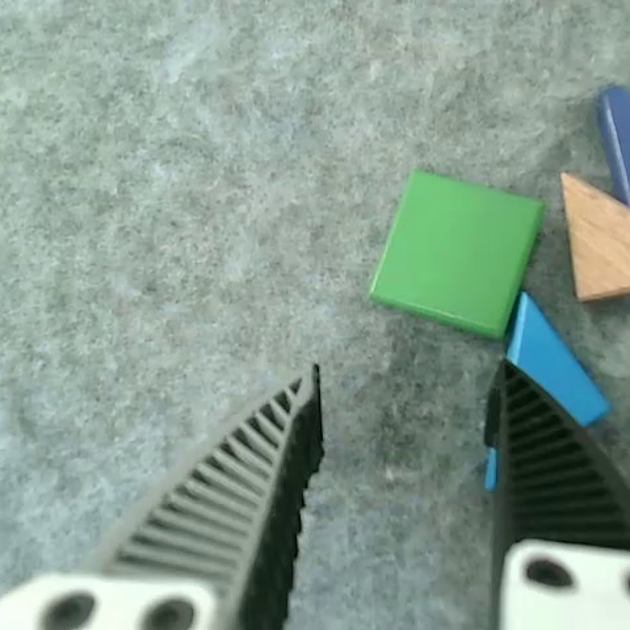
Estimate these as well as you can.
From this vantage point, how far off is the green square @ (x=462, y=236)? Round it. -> Approximately 14 cm.
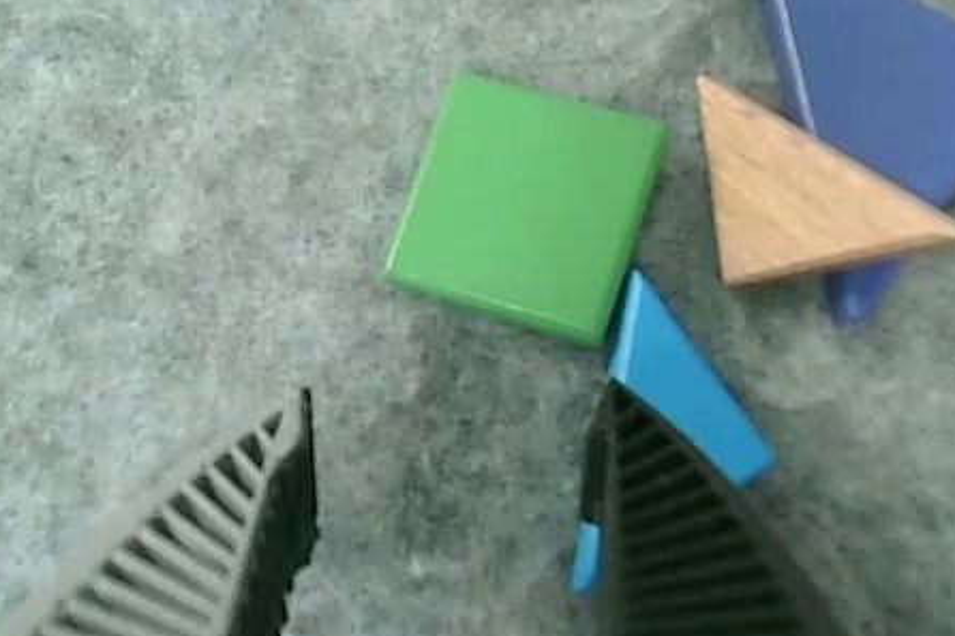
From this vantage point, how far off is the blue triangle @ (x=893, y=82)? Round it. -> Approximately 14 cm.
